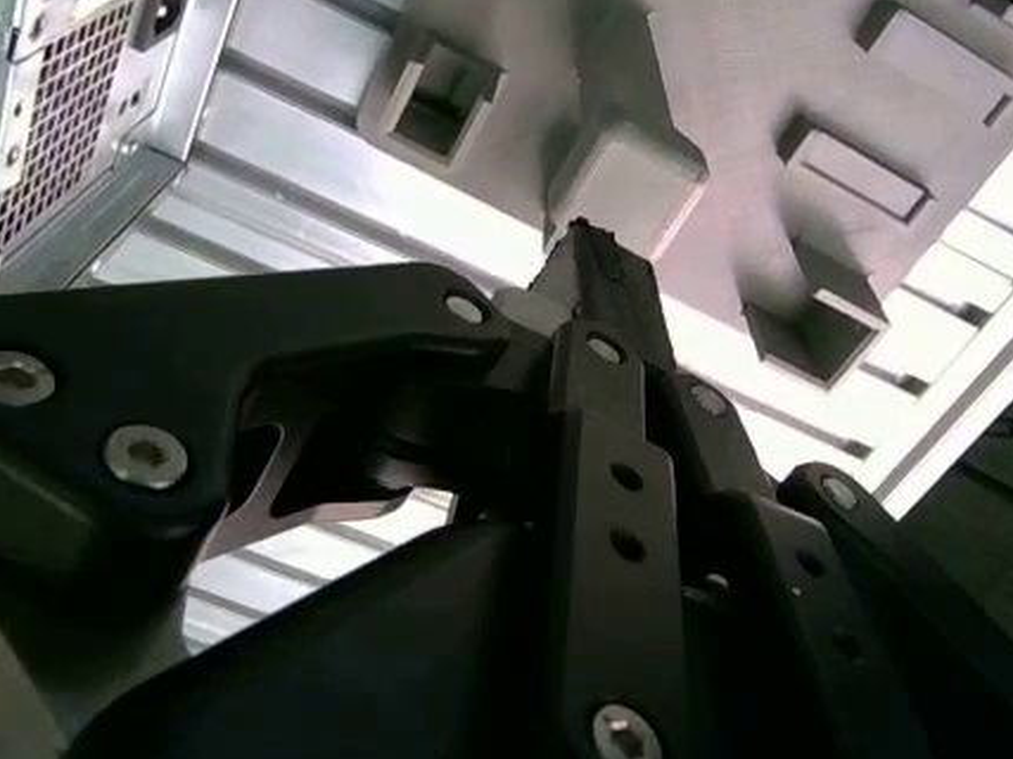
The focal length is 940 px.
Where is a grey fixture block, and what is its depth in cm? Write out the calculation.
Pixel: (895, 36)
Edges: (867, 20), (1012, 106)
Size in pixels = √((1012 − 867)² + (106 − 20)²) = 169 px
Actual size ≈ 6.0 cm
Depth = focal length × actual size / size in pixels = 940 × 6.0 / 169 = 33.4 cm
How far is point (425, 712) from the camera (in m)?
0.068
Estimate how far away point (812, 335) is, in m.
0.374
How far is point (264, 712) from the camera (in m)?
0.063
